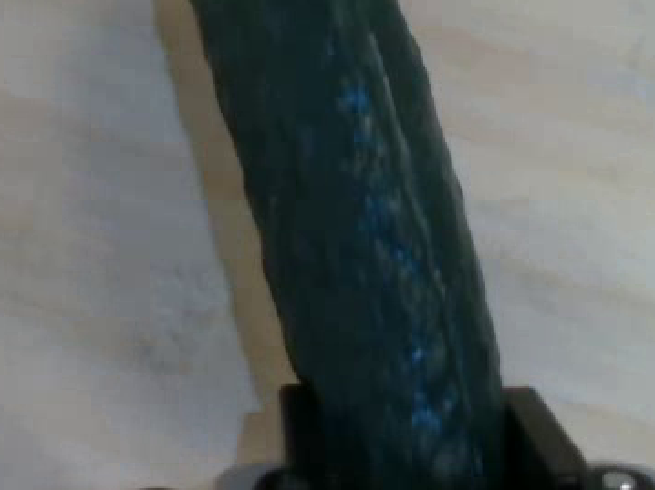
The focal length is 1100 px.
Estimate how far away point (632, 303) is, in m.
0.24
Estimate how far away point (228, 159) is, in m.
0.26
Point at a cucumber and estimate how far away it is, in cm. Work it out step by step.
Position in the image: (323, 90)
Endpoints: (261, 245), (459, 189)
Apparent size = sqrt((459 - 261)^2 + (245 - 189)^2) = 206 px
Real size ≈ 3.2 cm
Depth = focal length * real size / apparent size = 1100 * 3.2 / 206 = 17.1 cm
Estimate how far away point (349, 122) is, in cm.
16.6
